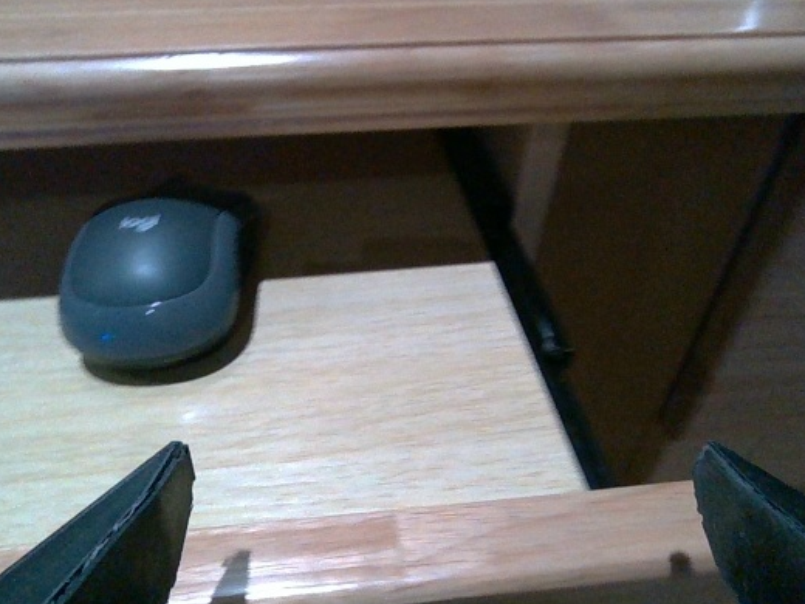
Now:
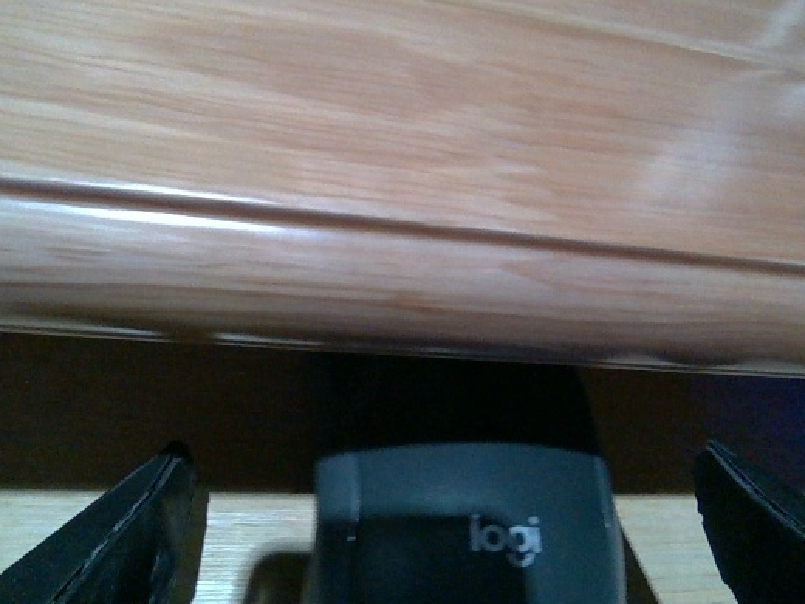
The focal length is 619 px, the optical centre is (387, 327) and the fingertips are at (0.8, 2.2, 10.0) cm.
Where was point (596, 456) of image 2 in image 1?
[225, 211]
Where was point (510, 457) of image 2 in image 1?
[159, 201]
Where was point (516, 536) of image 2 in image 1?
[145, 221]
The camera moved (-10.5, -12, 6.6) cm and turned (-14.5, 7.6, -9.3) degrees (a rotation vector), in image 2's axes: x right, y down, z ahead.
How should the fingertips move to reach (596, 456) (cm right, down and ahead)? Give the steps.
In image 1: (225, 211)
Lens distortion: small
With the camera's turn undone = (225, 211) rotated by (14.5, -7.6, 9.3) degrees = (152, -9)
Disparity in y = -9 − 456 = -465 px
Pixels from centre = -9 − 327 = -336 px
Depth = (focal length × move down − pixels from centre × move ahead) / disparity = (619 × (-12) − (-336) × 6.6) / (-465) = (-7428 − (-2217.6)) / (-465) = -5210.4 / (-465) = 11.2 cm
Right of the camera = (x − centre x) × depth / focal length = (596 − 387) × 11.2 / 619 = 3.8 cm
Down from the camera = (y − centre y) × depth / focal length = (456 − 327) × 11.2 / 619 = 2.3 cm
From the fingertips = (right, down, depth) − fingertips = (3.8, 2.3, 11.2) − (0.8, 2.2, 10.0) = (3.0, 0.1, 1.2) cm
Between the fingers? maybe
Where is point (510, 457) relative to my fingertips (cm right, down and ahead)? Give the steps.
In image 1: (159, 201)
Lens distortion: small
With the camera's turn undone = (159, 201) rotated by (14.5, -7.6, 9.3) degrees = (73, -39)
Disparity in y = -39 − 457 = -496 px
Pixels from centre = -39 − 327 = -366 px
Depth = (focal length × move down − pixels from centre × move ahead) / disparity = (619 × (-12) − (-366) × 6.6) / (-496) = (-7428 − (-2415.6)) / (-496) = -5012.4 / (-496) = 10.1 cm
Right of the camera = (x − centre x) × depth / focal length = (510 − 387) × 10.1 / 619 = 2.0 cm
Down from the camera = (y − centre y) × depth / focal length = (457 − 327) × 10.1 / 619 = 2.1 cm
From the fingertips = (right, down, depth) − fingertips = (2.0, 2.1, 10.1) − (0.8, 2.2, 10.0) = (1.2, -0.1, 0.1) cm
Between the fingers? yes
